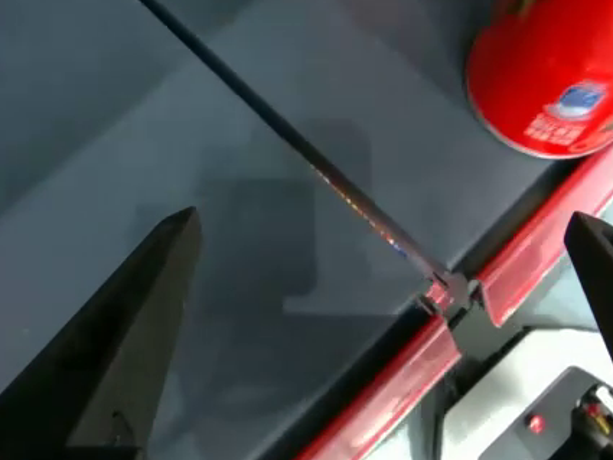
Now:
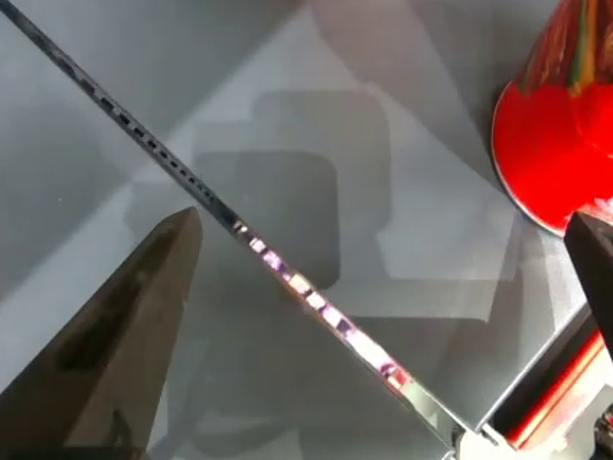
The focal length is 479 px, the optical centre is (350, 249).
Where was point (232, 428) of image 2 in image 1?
[248, 278]
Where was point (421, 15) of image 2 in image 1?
out of view
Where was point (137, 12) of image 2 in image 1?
out of view
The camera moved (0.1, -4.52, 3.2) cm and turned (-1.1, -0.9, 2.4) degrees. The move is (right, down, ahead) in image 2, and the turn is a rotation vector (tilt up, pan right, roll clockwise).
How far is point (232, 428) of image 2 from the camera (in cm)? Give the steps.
Match in image 1: (248, 278)
Lens distortion: small
Without the rotation = (248, 278) rotated by (1.1, 0.9, -2.4) degrees = (257, 273)
Parallax in y = 273 - 428 = -155 px
Pixels from centre = 273 - 249 = 24 px
Depth = (focal length * move down - pixels from centre * move ahead) / parallax = (479 * (-4.52) - 24 * 3.2) / (-155) = (-2165.08 - 76.8) / (-155) = -2241.88 / (-155) = 14.5 cm
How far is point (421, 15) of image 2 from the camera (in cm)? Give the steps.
Match in image 1: out of view, so can't triangulate
Depth ≈ 17.0 cm
